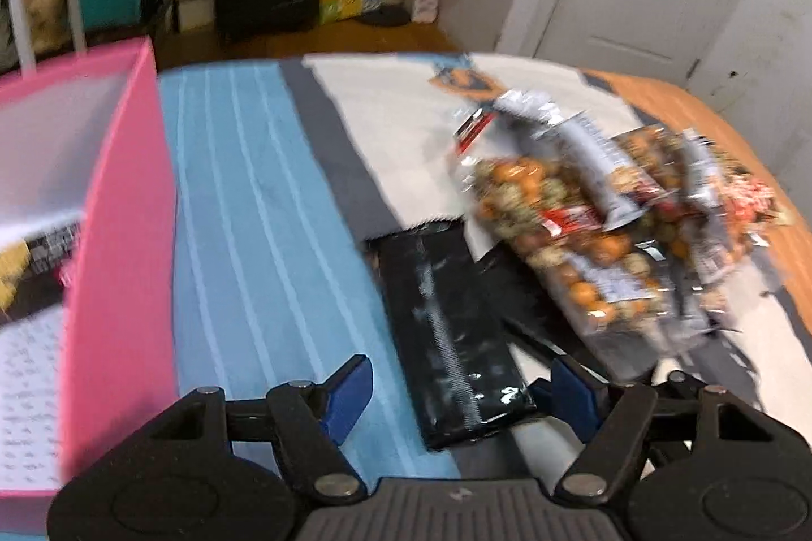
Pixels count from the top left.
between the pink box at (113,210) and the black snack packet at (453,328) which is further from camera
the black snack packet
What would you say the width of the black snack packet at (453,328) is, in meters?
approx. 0.053 meters
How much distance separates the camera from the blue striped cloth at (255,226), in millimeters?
approx. 228 millimeters
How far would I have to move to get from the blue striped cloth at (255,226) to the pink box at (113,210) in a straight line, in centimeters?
approx. 12.5 centimeters
